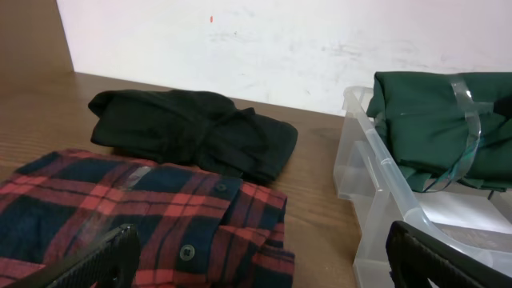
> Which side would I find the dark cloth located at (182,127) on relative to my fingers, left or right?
left
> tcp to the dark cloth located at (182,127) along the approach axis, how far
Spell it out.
twenty-five centimetres
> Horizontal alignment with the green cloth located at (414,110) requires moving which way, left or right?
right
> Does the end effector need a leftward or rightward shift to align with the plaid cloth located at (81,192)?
left
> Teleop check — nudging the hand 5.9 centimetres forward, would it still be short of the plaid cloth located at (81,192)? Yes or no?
yes
